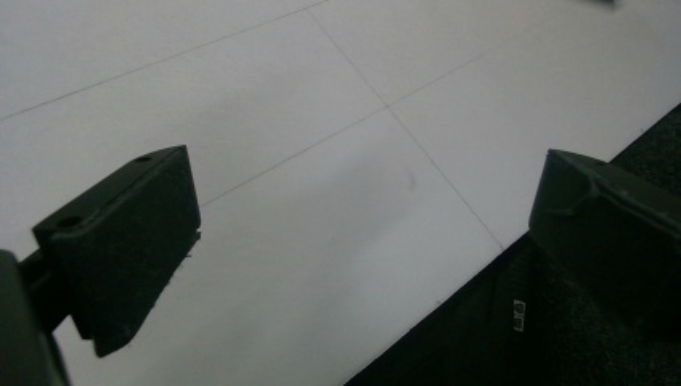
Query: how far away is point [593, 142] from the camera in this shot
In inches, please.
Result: ~9.1 in
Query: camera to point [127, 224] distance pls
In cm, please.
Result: ~6.5 cm
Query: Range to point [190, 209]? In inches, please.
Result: ~3.4 in
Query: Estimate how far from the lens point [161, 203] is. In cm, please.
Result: ~7.5 cm
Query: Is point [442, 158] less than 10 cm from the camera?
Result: no
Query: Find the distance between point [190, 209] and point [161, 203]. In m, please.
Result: ~0.011 m
